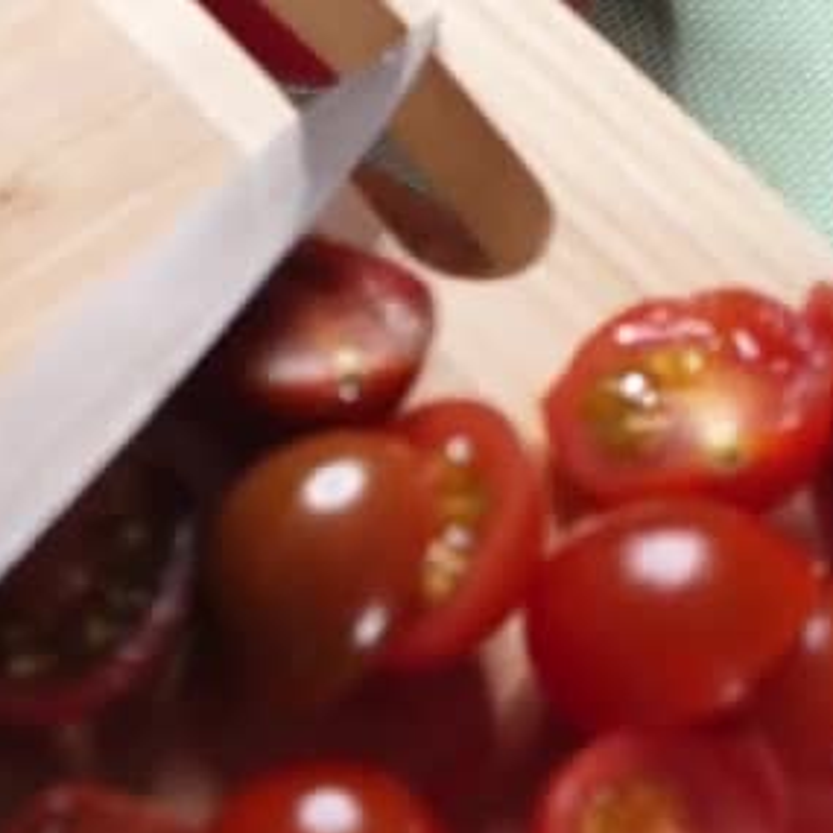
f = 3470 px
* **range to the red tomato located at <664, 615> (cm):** 36
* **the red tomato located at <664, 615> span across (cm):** 2
